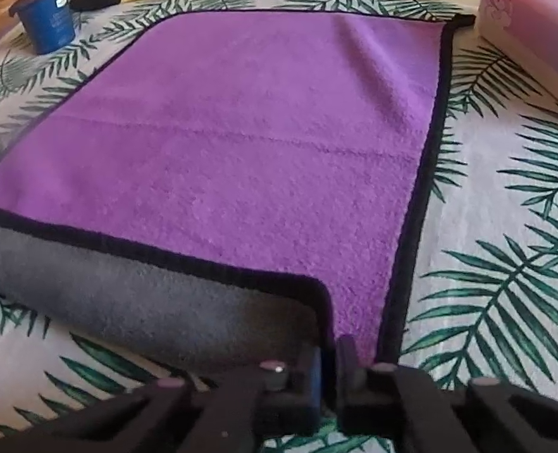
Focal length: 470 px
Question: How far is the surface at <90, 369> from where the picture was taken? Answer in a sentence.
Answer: The z-distance from the camera to the surface at <90, 369> is 0.182 meters.

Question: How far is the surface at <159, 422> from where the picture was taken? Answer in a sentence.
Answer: The z-distance from the camera to the surface at <159, 422> is 0.073 meters.

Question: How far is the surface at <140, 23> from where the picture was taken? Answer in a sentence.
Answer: The z-distance from the camera to the surface at <140, 23> is 0.434 meters.

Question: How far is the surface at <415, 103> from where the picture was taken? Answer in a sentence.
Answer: The z-distance from the camera to the surface at <415, 103> is 0.264 meters.

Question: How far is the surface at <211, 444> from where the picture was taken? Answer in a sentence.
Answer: The z-distance from the camera to the surface at <211, 444> is 0.066 meters.

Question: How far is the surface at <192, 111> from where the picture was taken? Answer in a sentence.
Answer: The z-distance from the camera to the surface at <192, 111> is 0.292 meters.

